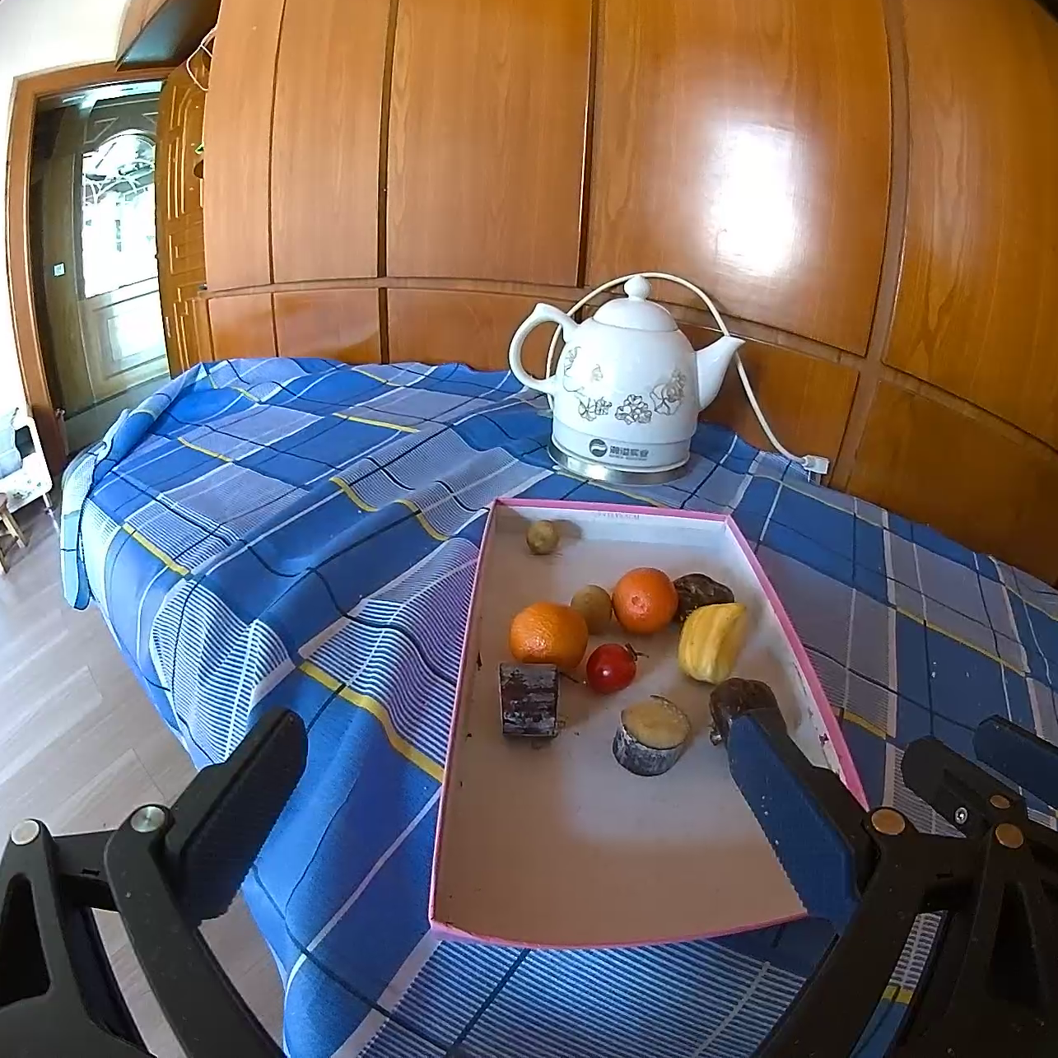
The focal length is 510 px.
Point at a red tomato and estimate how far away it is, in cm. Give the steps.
Position in the image: (609, 669)
Edge pixels: (586, 665), (636, 671)
Size in pixels = sqrt((636 - 586)**2 + (671 - 665)**2) = 50 px
Real size ~ 2.7 cm
Distance = focal length * real size / size in pixels = 510 * 2.7 / 50 = 27.5 cm
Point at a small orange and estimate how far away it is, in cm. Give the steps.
Position in the image: (645, 598)
Edge pixels: (615, 614), (674, 585)
Size in pixels = sqrt((674 - 615)**2 + (614 - 585)**2) = 66 px
Real size ~ 3.9 cm
Distance = focal length * real size / size in pixels = 510 * 3.9 / 66 = 30.1 cm
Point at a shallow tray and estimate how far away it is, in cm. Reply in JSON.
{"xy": [559, 847], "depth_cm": 19.2}
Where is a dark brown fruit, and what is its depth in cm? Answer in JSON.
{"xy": [696, 591], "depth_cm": 30.3}
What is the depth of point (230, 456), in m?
0.526
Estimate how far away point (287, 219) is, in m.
0.805
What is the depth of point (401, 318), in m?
0.794
